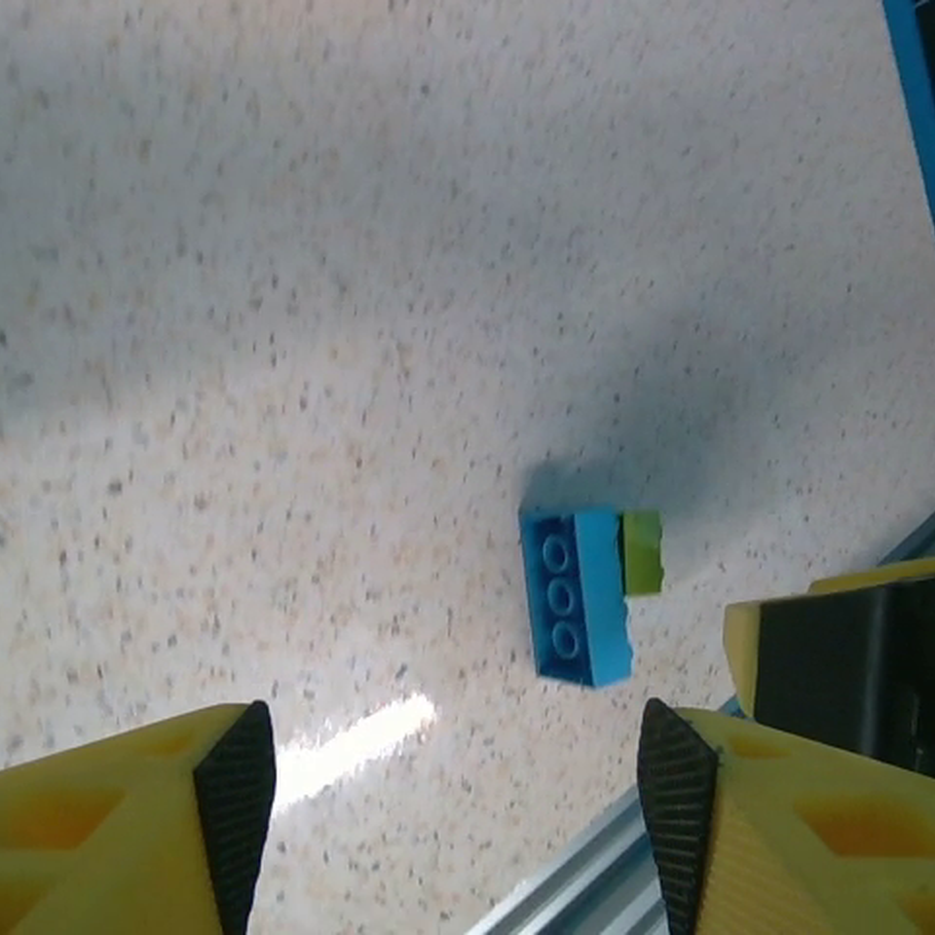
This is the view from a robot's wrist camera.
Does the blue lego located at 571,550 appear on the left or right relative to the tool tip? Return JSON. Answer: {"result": "right"}
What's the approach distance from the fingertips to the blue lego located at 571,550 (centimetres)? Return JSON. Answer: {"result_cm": 16.3}
